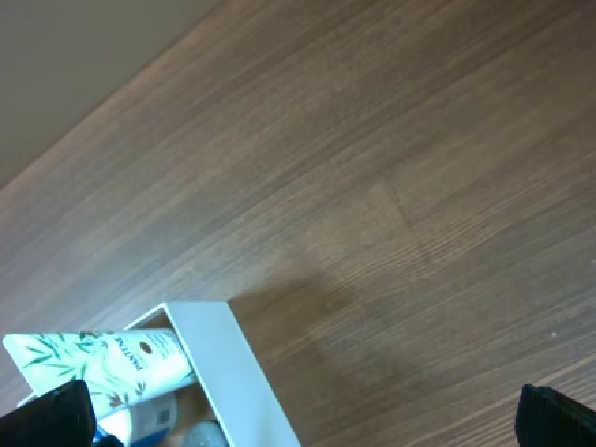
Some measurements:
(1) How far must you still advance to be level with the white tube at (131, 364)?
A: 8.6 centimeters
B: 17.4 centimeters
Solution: B: 17.4 centimeters
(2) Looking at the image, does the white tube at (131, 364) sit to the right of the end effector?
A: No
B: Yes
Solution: A: No
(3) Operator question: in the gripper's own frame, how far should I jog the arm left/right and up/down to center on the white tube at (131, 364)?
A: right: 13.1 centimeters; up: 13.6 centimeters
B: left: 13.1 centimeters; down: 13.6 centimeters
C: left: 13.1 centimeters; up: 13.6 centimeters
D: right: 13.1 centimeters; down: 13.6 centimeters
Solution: B: left: 13.1 centimeters; down: 13.6 centimeters
